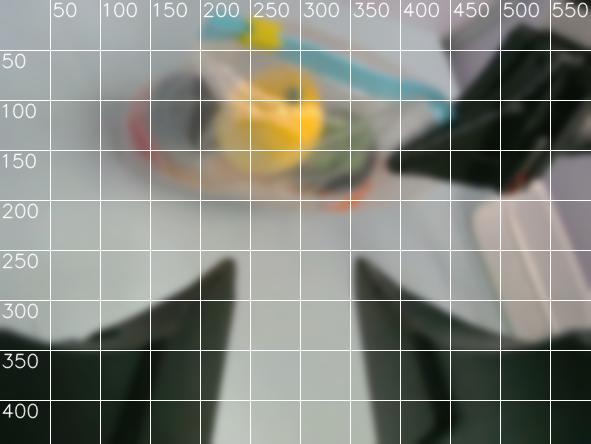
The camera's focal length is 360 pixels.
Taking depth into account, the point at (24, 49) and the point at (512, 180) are 15.5 inches apart.
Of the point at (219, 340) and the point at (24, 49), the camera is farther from the point at (24, 49).
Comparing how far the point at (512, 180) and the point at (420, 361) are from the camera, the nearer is the point at (420, 361).
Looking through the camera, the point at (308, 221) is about 17.0 inches away.
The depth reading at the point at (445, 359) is 2.4 inches.
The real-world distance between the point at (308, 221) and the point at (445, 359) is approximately 14.7 inches.
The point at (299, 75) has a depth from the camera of 8.7 inches.
